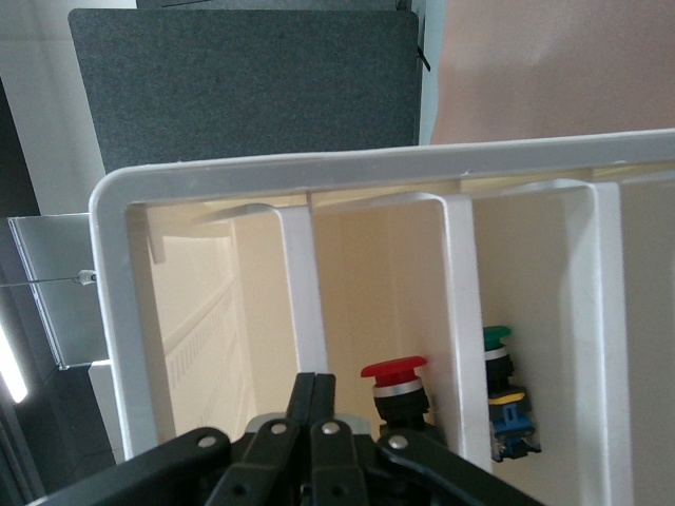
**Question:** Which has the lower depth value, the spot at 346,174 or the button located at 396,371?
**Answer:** spot at 346,174

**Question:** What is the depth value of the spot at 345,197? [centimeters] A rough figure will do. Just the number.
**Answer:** 17

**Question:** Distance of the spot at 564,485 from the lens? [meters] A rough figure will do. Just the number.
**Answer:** 0.22

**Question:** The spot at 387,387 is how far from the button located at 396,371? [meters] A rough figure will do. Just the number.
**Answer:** 0.01

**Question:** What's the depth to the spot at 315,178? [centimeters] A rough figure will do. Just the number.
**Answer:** 15

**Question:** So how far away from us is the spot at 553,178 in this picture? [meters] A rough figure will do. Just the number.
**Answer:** 0.18

